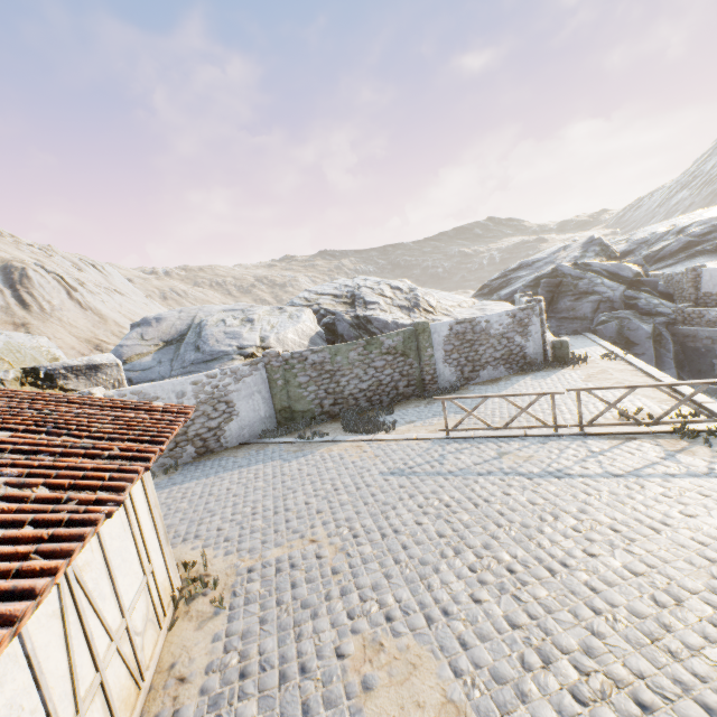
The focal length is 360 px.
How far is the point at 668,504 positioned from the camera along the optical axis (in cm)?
630

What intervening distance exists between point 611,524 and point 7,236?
6096cm

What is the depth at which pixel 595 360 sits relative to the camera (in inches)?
647

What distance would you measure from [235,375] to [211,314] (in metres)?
7.54

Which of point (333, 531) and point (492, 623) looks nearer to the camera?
point (492, 623)

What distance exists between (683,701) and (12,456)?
23.2 ft

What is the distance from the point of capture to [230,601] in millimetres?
5887

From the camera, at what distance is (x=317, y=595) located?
224 inches

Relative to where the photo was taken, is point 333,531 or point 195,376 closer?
point 333,531

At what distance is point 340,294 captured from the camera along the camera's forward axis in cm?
2495

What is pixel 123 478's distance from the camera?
345cm

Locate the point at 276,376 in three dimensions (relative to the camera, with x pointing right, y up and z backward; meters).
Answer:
(-3.20, -0.72, -13.95)

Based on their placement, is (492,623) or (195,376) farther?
(195,376)

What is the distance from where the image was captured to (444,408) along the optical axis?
1071 centimetres

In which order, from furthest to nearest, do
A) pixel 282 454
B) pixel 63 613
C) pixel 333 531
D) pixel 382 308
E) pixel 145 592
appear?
pixel 382 308
pixel 282 454
pixel 333 531
pixel 145 592
pixel 63 613

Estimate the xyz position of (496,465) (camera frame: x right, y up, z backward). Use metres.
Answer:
(3.35, -2.59, -8.68)

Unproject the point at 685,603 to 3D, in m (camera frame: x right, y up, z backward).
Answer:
(4.11, -3.08, -4.51)

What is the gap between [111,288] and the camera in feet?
158

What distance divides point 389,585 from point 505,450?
5125mm

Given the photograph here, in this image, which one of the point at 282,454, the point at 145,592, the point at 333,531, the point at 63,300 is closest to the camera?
the point at 145,592

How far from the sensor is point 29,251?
4066 cm

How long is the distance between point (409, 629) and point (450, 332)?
484 inches

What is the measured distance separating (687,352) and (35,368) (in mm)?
29728
